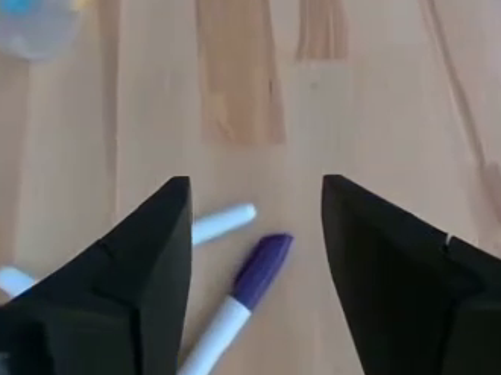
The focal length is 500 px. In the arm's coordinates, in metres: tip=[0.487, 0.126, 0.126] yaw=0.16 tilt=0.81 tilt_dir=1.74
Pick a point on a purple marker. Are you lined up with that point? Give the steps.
Purple marker: pixel (264, 260)
Going straight down, the gripper lands at: (247, 282)
Offset right in the image ≈ 0.009 m
Offset up in the image ≈ 0.010 m
Image right, in the arm's axes = (cos(yaw), sin(yaw)) = (cos(0.16), sin(0.16)) = (0.987, 0.159)
Image up, in the arm's axes = (-sin(yaw), cos(yaw)) = (-0.159, 0.987)
Move = offset right · image right + offset up · image up = 0.009 · (0.987, 0.159) + 0.010 · (-0.159, 0.987) = (0.007, 0.011) m
New position = tip + move = (0.487, 0.126) + (0.007, 0.011) = (0.494, 0.137) m
Length of the move = √(0.007² + 0.011²) = 0.013 m
Lined up (within 0.02 m)? 0.013 < 0.02, so yes
